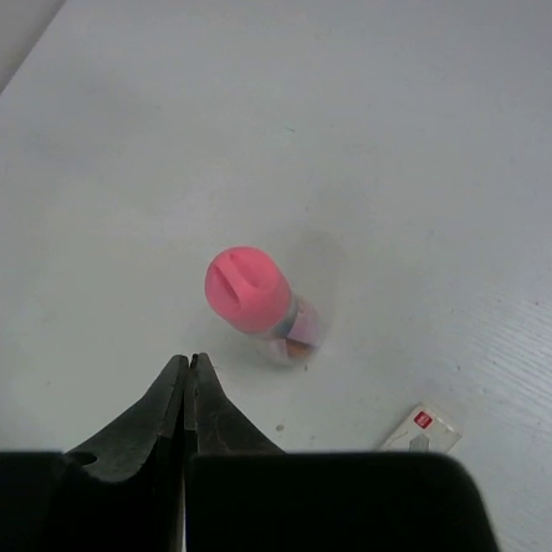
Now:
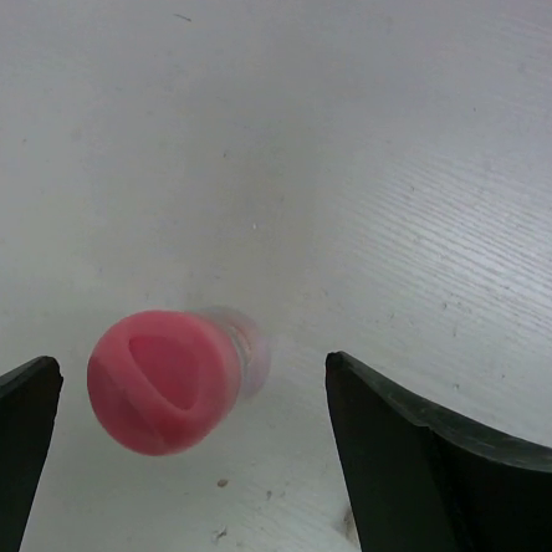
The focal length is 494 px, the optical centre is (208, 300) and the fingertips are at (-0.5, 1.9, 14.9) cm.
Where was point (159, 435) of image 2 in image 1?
[242, 302]
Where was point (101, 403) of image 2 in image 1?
[212, 291]
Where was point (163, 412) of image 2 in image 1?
[245, 288]
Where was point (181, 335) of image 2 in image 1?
[258, 255]
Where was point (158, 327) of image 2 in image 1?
[247, 251]
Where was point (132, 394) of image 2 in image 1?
[230, 278]
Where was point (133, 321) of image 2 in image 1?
[235, 249]
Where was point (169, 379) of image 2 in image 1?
[249, 273]
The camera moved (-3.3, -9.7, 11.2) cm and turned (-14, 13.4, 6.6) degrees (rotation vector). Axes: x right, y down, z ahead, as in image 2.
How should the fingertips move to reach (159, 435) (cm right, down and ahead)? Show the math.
Match in image 1: (242, 302)
Lens distortion: small
Without the rotation = (242, 302) rotated by (14, -13.4, -6.6) degrees = (117, 181)
Disparity in y = 181 − 435 = -254 px
Pixels from centre = 181 − 300 = -119 px
Depth = (focal length × move down − pixels from centre × move ahead) / disparity = (494 × (-9.7) − (-119) × 11.2) / (-254) = (-4791.8 − (-1332.8)) / (-254) = -3459 / (-254) = 13.6 cm
Right of the camera = (x − centre x) × depth / focal length = (159 − 208) × 13.6 / 494 = -1.3 cm
Down from the camera = (y − centre y) × depth / focal length = (435 − 300) × 13.6 / 494 = 3.7 cm
From the fingertips = (right, down, depth) − fingertips = (-1.3, 3.7, 13.6) − (-0.5, 1.9, 14.9) = (-0.8, 1.8, -1.3) cm
Between the fingers? yes
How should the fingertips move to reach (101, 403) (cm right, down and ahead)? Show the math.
Match in image 1: (212, 291)
Lens distortion: small
Without the rotation = (212, 291) rotated by (14, -13.4, -6.6) degrees = (84, 172)
Disparity in y = 172 − 403 = -231 px
Pixels from centre = 172 − 300 = -128 px
Depth = (focal length × move down − pixels from centre × move ahead) / disparity = (494 × (-9.7) − (-128) × 11.2) / (-231) = (-4791.8 − (-1433.6)) / (-231) = -3358.2 / (-231) = 14.5 cm
Right of the camera = (x − centre x) × depth / focal length = (101 − 208) × 14.5 / 494 = -3.1 cm
Down from the camera = (y − centre y) × depth / focal length = (403 − 300) × 14.5 / 494 = 3.0 cm
From the fingertips = (right, down, depth) − fingertips = (-3.1, 3.0, 14.5) − (-0.5, 1.9, 14.9) = (-2.6, 1.1, -0.4) cm
Between the fingers? maybe
